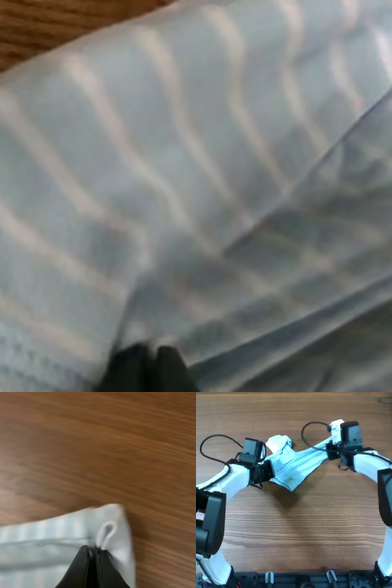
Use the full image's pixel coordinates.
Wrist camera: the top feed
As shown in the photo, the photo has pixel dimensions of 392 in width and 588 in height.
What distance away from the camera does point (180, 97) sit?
0.298 ft

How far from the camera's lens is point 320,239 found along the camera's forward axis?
115 mm

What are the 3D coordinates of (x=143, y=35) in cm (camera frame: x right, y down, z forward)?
(-0.9, -2.6, 8.2)

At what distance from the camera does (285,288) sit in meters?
0.11

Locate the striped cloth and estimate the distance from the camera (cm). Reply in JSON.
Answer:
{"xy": [280, 206], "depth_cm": 10.9}

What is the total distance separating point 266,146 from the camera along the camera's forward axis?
103mm

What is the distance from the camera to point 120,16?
8.8cm

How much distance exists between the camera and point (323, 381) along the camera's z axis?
12.2 centimetres

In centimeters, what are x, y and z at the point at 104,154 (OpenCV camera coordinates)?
(-1.6, -0.7, 8.9)

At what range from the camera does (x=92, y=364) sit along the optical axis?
92 mm

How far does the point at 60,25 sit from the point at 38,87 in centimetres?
1.4

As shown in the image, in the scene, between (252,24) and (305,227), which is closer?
(252,24)

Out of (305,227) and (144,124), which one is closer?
(144,124)

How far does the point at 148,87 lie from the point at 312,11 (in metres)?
0.03

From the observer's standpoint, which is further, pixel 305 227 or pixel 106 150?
pixel 305 227

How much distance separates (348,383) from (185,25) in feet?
0.30

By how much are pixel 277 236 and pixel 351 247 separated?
0.02 meters

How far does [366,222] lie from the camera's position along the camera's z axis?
11.9cm
